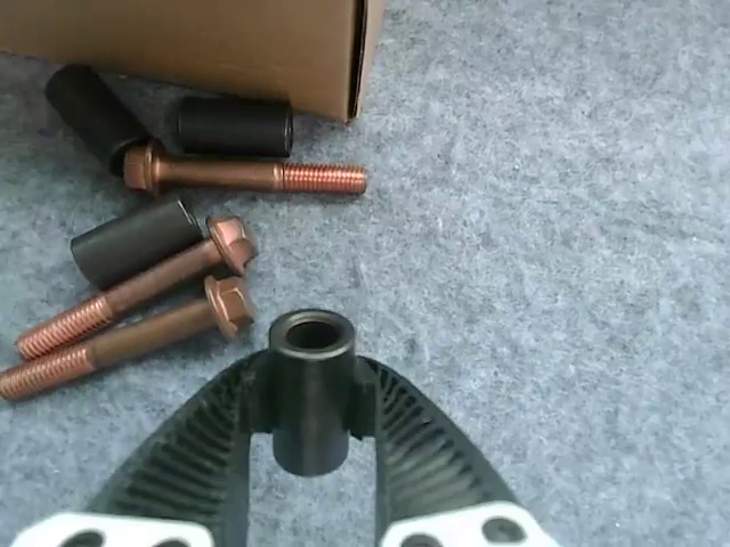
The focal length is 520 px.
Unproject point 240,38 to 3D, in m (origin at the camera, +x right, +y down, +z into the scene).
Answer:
(-0.032, -0.061, 0.142)

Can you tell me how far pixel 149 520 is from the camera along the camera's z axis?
0.076m

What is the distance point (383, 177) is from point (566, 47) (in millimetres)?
84

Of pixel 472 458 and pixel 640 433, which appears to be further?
pixel 640 433

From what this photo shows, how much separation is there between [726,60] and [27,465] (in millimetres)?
267

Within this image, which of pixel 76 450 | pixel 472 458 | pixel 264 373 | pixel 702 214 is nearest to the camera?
pixel 472 458

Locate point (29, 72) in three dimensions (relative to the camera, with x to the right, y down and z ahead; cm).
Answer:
(-11.1, -6.5, 17.6)

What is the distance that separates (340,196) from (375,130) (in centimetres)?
2.7

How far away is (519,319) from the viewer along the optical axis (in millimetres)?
164

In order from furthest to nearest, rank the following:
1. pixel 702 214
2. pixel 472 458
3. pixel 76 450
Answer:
pixel 702 214, pixel 76 450, pixel 472 458

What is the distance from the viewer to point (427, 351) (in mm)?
160

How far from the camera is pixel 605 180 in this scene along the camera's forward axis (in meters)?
0.176

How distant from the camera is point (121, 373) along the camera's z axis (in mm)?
154

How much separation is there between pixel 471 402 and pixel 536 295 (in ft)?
0.131

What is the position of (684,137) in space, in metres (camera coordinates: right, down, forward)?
(0.114, -0.044, 0.181)

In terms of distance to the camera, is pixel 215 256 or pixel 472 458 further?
pixel 215 256

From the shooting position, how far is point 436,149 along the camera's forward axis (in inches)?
6.94

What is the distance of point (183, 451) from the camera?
0.090 meters

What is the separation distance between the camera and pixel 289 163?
165 millimetres

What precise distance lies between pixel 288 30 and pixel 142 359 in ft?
0.336

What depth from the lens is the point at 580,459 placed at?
0.155 meters

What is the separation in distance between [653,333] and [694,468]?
0.041m
